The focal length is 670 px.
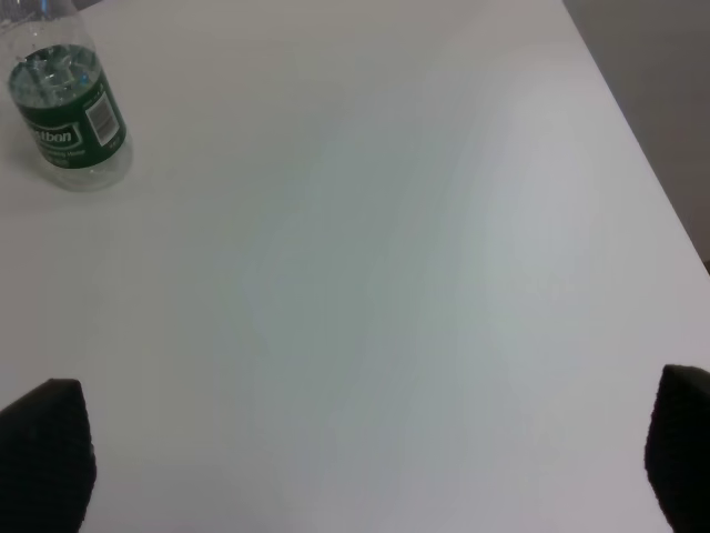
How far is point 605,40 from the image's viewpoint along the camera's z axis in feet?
2.410

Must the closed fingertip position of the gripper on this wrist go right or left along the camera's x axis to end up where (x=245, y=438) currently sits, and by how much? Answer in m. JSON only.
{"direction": "left", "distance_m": 0.061}

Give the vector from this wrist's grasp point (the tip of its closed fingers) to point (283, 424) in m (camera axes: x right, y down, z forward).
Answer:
(-0.041, 0.051, 0.237)

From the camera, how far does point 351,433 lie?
1.160 ft

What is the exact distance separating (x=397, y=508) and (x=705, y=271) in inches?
9.49

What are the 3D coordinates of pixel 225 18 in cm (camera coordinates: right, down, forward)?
(-10.9, -21.6, 57.8)

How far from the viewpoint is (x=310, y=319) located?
15.59 inches

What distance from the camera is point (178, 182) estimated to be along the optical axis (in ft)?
1.519

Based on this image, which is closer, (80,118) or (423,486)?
(423,486)

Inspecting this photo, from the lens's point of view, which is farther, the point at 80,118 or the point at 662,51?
the point at 662,51

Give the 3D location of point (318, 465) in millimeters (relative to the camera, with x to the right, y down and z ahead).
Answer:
(-17, 100, 343)

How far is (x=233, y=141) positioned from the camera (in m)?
0.487

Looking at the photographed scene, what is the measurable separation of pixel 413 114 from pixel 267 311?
0.656 ft

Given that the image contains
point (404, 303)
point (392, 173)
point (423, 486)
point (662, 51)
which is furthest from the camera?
point (662, 51)

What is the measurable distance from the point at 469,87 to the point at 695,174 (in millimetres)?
547

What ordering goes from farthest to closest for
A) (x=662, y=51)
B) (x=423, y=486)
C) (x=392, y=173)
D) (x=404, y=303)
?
(x=662, y=51), (x=392, y=173), (x=404, y=303), (x=423, y=486)

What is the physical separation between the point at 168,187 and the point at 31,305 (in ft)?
0.383

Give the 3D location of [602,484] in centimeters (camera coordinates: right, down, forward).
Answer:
(12.5, 10.7, 33.7)

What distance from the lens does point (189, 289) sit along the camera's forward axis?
41.0cm

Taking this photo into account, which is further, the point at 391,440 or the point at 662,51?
the point at 662,51

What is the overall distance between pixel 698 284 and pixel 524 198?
0.118 metres

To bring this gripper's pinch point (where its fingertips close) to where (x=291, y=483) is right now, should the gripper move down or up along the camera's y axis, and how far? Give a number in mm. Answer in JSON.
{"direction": "down", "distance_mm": 76}

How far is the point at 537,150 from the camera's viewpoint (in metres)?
0.479

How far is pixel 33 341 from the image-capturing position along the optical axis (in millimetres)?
389

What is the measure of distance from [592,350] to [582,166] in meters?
0.149

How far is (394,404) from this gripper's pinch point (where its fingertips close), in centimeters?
24.7

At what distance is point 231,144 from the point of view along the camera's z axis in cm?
48.5
